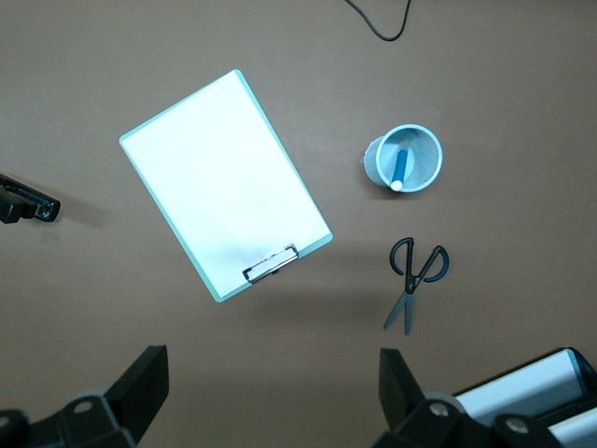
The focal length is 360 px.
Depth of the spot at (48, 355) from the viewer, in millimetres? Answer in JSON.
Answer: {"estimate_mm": 608}
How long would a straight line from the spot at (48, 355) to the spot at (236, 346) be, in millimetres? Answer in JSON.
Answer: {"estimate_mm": 322}
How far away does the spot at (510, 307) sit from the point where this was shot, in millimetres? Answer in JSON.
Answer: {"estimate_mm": 602}
